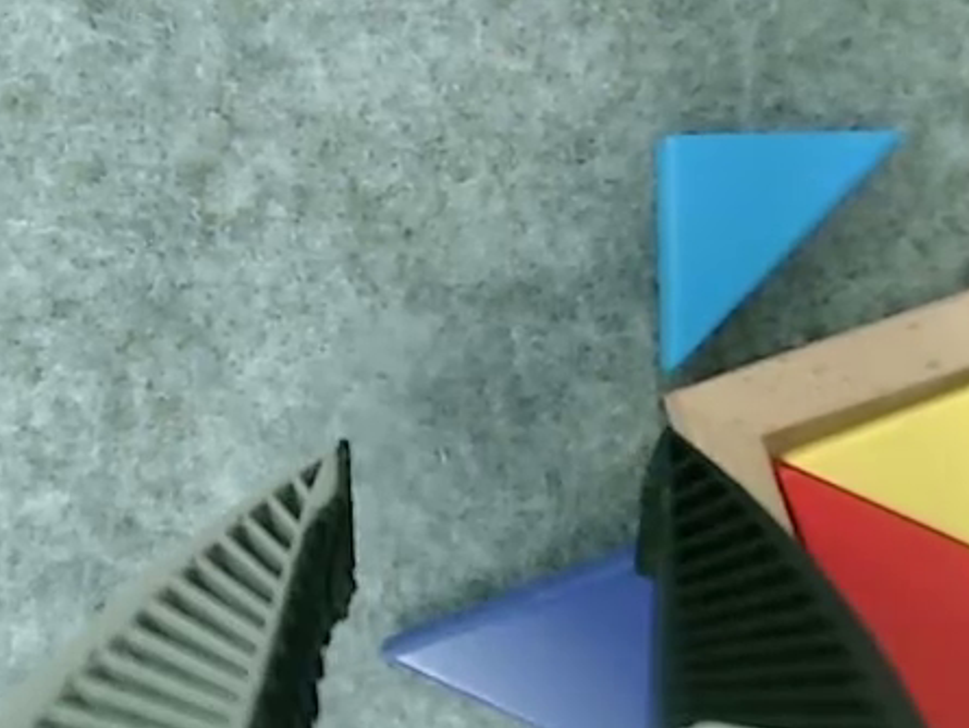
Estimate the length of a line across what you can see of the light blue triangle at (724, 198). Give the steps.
Actual size ≈ 2.5 cm
Opposite edges: (663, 139), (785, 257)
Size in pixels = sqrt((785 - 663)^2 + (257 - 139)^2) = 170 px
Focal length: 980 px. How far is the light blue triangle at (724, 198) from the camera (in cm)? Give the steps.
Distance from the camera = focal length * actual size / size in pixels = 980 * 2.5 / 170 = 14.4 cm
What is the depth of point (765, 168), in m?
0.143
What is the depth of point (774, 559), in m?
0.103
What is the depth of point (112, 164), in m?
0.165
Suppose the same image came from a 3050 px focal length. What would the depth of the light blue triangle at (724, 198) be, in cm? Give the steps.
Distance from the camera = focal length * actual size / size in pixels = 3050 * 2.5 / 170 = 44.9 cm
